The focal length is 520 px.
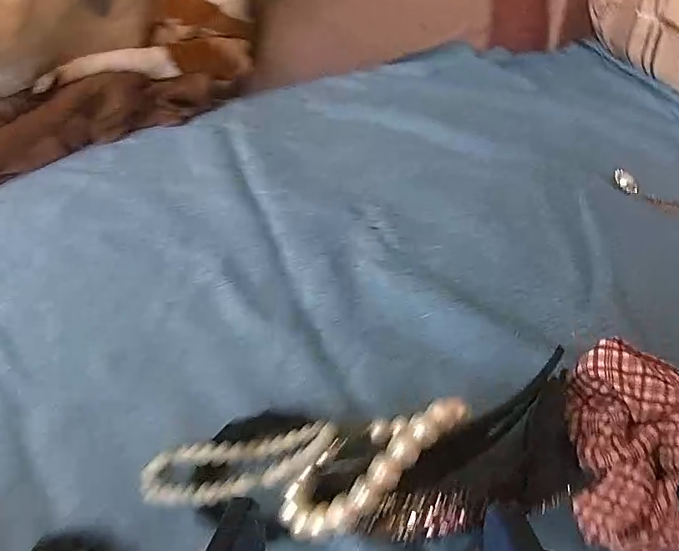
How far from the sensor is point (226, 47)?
1.285ft

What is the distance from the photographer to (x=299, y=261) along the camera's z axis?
0.862 ft

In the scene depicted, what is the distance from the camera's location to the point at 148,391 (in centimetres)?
20.9

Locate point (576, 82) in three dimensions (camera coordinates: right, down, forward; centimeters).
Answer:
(22.9, -20.4, 45.1)

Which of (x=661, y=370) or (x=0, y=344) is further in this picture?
(x=0, y=344)

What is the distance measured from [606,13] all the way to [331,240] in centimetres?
44.9

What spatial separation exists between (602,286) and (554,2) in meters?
0.452

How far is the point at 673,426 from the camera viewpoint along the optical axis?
15.3cm

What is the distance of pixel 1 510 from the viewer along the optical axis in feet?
0.546

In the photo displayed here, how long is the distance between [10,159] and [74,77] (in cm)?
8.3

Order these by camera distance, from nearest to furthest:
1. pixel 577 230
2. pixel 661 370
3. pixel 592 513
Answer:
pixel 592 513, pixel 661 370, pixel 577 230

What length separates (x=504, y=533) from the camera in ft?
0.294

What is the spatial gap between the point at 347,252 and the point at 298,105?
7.31 inches

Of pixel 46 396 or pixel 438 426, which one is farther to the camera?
pixel 46 396

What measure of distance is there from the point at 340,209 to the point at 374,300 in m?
0.071

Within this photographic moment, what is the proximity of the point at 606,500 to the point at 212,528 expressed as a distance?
5.61 inches

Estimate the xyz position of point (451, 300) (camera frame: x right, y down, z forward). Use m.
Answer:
(0.053, 0.011, 0.241)

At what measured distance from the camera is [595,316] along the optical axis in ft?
0.764

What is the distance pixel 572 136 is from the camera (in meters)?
0.363

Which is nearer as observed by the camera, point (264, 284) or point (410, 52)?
point (264, 284)

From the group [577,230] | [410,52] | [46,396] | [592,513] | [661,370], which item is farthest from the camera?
[410,52]

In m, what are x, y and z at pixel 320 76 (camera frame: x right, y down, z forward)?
(-0.020, -0.188, 0.457)

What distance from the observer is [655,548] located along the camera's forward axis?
0.444 ft
